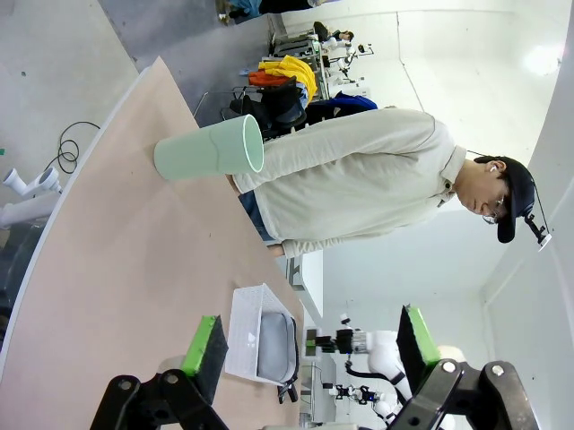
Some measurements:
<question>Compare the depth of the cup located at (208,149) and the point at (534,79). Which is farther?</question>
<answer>the point at (534,79)</answer>
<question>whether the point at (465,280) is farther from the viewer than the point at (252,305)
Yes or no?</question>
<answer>yes</answer>
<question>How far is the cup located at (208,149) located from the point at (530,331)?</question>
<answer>311 centimetres</answer>
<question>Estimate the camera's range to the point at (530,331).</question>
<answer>222 centimetres</answer>
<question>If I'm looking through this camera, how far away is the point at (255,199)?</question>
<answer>97 centimetres</answer>
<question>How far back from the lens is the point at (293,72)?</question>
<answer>232 centimetres</answer>
